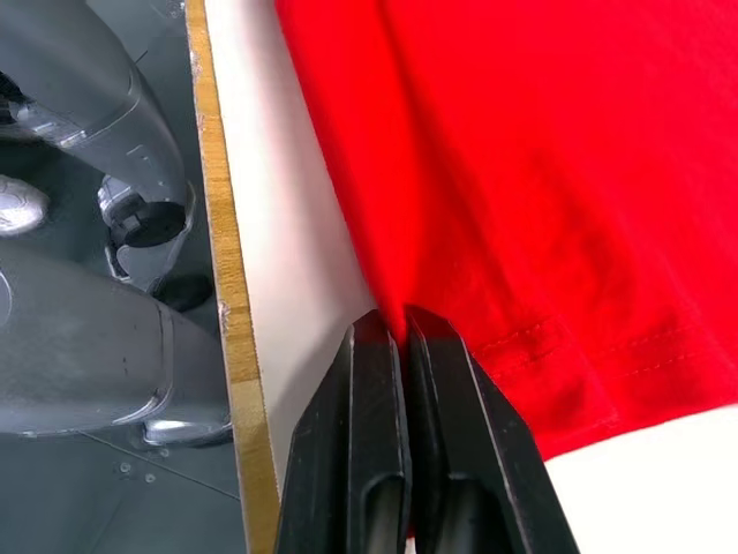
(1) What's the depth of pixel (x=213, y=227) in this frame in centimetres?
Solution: ~11 cm
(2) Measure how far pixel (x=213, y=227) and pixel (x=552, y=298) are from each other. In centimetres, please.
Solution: ~8 cm
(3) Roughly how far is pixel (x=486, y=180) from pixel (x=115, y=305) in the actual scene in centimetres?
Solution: ~28 cm
